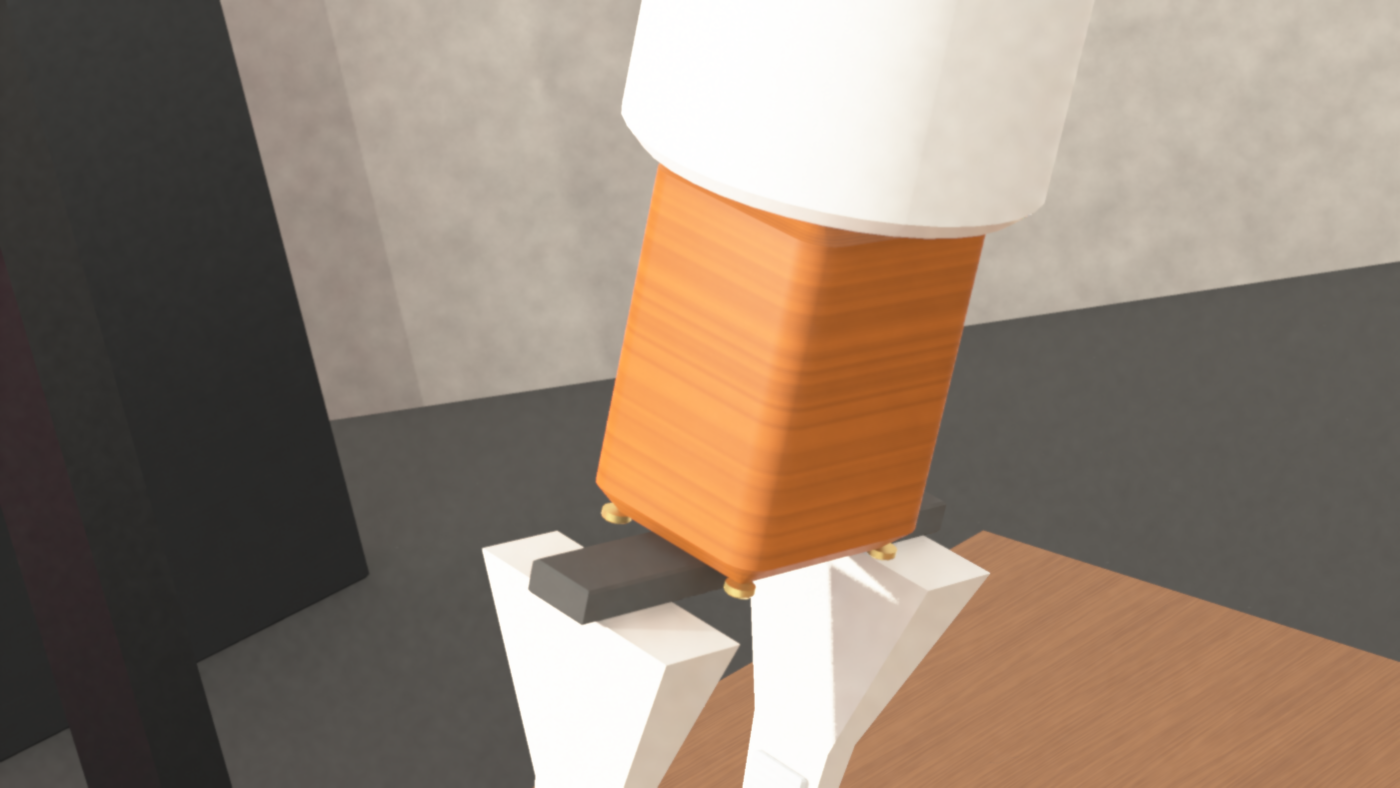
Which lies at the greater depth: the spot at (x=767, y=65) or the spot at (x=491, y=436)? Answer in a sentence. -> Checking the spot at (x=767, y=65) against the spot at (x=491, y=436), the farther from the camera turns out to be the spot at (x=491, y=436).
Which lies at the greater depth: the spot at (x=458, y=759) or the spot at (x=1333, y=104)? Answer in a sentence. -> Checking the spot at (x=458, y=759) against the spot at (x=1333, y=104), the farther from the camera turns out to be the spot at (x=1333, y=104).
Which lies at the greater depth: the spot at (x=645, y=153) or the spot at (x=26, y=45)? Answer in a sentence. -> Checking the spot at (x=645, y=153) against the spot at (x=26, y=45), the farther from the camera turns out to be the spot at (x=645, y=153).
Estimate how far from the lens the spot at (x=637, y=527) is. In metres, please. Answer in a sentence. -> Seen from the camera, the spot at (x=637, y=527) lies at a depth of 3.33 metres.
How far from the spot at (x=1333, y=104) is the spot at (x=637, y=527) in metres? Answer in a sentence. -> The estimated distance from the spot at (x=1333, y=104) to the spot at (x=637, y=527) is 0.96 metres.
Judging from the image, how far is the spot at (x=458, y=759) from the spot at (x=491, y=436) in metres? Answer in a sentence. -> A straight line from the spot at (x=458, y=759) to the spot at (x=491, y=436) would be 0.78 metres long.
